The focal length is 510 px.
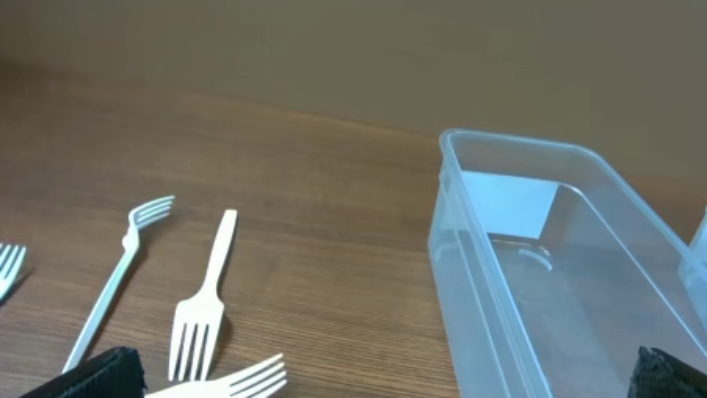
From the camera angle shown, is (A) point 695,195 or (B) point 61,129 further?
(A) point 695,195

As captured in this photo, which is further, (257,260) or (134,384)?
(257,260)

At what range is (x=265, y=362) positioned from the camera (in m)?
0.301

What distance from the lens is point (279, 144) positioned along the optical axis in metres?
0.546

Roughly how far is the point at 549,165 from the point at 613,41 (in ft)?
0.770

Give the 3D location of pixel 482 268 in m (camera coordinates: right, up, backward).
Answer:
(0.065, -0.035, -0.252)

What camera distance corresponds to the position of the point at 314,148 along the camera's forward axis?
1.804 feet

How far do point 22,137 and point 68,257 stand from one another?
0.197 meters

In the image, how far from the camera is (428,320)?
1.146ft

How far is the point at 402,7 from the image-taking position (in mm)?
549

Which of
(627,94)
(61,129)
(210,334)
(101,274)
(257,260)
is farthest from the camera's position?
(627,94)

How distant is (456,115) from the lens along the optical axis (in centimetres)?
60.3

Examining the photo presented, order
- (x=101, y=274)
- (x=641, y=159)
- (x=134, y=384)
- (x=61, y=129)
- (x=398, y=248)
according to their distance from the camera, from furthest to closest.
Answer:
(x=641, y=159) > (x=61, y=129) > (x=398, y=248) > (x=101, y=274) > (x=134, y=384)

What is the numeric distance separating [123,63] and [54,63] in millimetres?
89

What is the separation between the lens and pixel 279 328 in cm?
32.8

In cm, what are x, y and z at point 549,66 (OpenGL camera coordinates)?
(22.1, 15.0, -55.7)

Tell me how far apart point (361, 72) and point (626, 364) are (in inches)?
16.09

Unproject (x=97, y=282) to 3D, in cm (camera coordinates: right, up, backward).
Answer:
(-16.5, -5.4, -34.2)

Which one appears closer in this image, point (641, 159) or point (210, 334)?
point (210, 334)

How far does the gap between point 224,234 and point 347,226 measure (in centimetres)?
9.9

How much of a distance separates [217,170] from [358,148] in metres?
0.157

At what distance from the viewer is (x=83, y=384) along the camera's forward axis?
81 mm

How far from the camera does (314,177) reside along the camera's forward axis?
49.7cm
